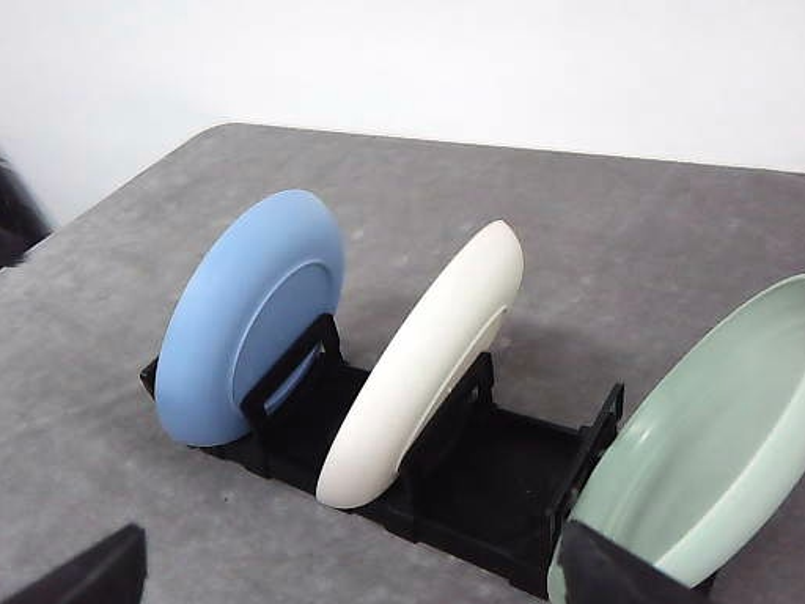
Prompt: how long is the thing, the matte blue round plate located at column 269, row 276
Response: 7.1 inches

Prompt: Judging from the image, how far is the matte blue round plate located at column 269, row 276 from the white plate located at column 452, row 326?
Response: 6.2 inches

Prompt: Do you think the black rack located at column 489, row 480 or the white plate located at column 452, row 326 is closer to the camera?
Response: the white plate

